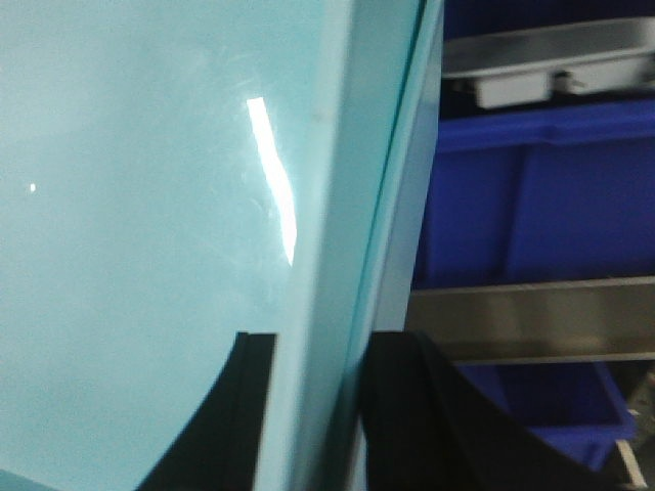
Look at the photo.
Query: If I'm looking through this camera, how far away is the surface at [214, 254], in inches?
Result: ~7.9 in
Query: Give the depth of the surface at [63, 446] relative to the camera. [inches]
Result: ~8.5 in
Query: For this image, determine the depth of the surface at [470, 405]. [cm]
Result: ~8.0 cm
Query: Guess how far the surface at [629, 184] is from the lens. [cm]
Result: ~37.1 cm
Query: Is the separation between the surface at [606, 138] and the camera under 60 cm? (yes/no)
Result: yes
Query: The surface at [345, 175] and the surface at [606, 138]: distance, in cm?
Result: ~29.7 cm
